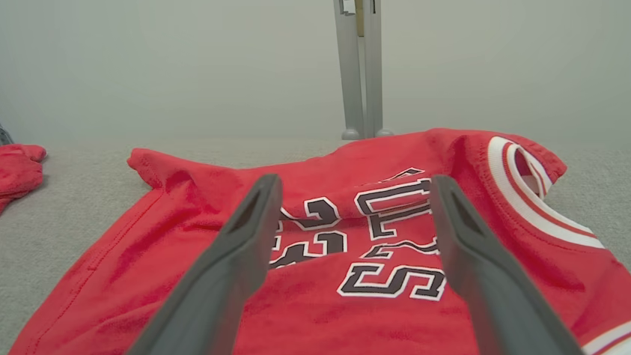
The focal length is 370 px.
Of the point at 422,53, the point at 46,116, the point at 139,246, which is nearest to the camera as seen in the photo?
the point at 139,246

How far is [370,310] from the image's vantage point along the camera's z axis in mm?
235

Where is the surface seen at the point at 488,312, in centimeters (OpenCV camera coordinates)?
(3.3, 2.6, 6.9)

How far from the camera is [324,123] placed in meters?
0.769

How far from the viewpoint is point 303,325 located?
234 mm

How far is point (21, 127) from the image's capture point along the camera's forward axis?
1014mm

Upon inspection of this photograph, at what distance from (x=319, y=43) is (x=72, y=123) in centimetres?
69.2

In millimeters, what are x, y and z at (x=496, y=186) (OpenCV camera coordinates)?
(118, 6, 233)

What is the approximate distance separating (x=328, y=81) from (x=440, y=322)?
568mm

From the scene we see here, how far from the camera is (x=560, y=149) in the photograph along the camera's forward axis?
1.273ft

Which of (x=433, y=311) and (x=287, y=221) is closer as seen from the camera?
(x=433, y=311)

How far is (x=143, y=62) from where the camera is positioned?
31.48 inches

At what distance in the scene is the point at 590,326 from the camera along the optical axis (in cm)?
19.8

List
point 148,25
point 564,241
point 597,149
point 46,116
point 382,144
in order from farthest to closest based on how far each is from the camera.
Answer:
point 46,116
point 148,25
point 597,149
point 382,144
point 564,241

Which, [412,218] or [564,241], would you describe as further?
[412,218]

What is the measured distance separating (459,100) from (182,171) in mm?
526

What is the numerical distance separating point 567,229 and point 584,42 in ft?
1.671

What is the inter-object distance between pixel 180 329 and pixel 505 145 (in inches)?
8.95

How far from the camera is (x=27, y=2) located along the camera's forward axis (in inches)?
31.09

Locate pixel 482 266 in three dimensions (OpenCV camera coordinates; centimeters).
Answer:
(3.5, 1.8, 7.6)

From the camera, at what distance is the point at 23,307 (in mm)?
283

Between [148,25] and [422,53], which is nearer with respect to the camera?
[422,53]

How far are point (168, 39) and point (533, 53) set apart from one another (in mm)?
695
